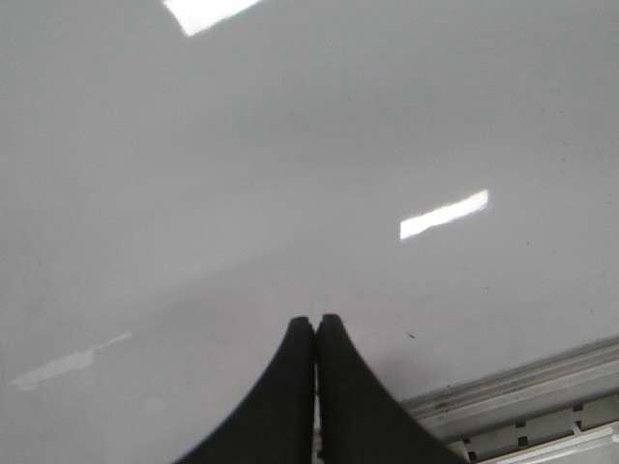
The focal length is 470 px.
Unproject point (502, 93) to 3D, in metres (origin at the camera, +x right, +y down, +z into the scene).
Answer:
(0.077, -0.052, 0.193)

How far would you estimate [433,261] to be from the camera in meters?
0.200

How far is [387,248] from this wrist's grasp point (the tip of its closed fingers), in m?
0.092

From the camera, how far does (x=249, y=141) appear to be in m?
0.206

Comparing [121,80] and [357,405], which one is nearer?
[357,405]

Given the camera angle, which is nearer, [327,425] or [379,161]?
[327,425]

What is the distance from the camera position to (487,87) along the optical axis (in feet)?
0.636

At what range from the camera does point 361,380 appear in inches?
3.26

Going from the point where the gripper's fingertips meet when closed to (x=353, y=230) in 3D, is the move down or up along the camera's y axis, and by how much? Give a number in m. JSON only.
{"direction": "up", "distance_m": 0.028}

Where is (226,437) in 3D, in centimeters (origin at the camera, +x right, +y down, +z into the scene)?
(-1.2, 3.0, 6.7)

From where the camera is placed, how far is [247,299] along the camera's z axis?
0.210m

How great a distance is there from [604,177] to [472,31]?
0.079 m

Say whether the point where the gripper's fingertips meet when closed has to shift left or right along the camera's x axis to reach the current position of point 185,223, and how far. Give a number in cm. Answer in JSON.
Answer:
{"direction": "left", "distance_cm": 5.8}

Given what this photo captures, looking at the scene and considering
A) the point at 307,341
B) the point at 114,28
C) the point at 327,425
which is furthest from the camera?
the point at 114,28

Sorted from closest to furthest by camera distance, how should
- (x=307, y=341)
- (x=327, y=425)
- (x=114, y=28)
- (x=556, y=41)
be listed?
(x=327, y=425) < (x=307, y=341) < (x=556, y=41) < (x=114, y=28)

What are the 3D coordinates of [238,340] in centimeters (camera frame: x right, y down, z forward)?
(-3.4, 5.3, 21.2)

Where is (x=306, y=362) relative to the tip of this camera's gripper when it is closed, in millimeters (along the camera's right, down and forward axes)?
(-2, -5, -29)

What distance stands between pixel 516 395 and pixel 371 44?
151 mm

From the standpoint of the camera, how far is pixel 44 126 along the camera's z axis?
0.217 m

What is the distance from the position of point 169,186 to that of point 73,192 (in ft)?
0.148

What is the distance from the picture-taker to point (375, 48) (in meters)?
0.198

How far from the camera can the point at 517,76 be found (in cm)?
19.2

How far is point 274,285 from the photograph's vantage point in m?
0.208

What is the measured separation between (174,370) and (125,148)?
0.103 metres

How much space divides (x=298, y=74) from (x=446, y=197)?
0.081 meters

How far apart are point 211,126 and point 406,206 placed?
92mm

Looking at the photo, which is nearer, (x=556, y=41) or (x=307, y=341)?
(x=307, y=341)
